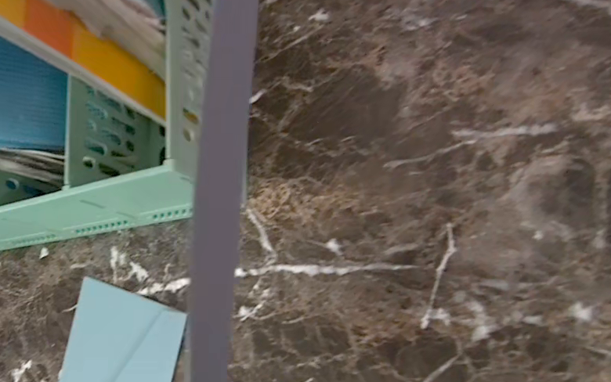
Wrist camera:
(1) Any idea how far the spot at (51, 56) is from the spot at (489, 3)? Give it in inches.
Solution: 9.5
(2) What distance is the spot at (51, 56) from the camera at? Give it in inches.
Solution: 9.9
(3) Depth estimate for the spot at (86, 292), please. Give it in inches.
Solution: 15.8
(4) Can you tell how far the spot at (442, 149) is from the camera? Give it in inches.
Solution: 12.9
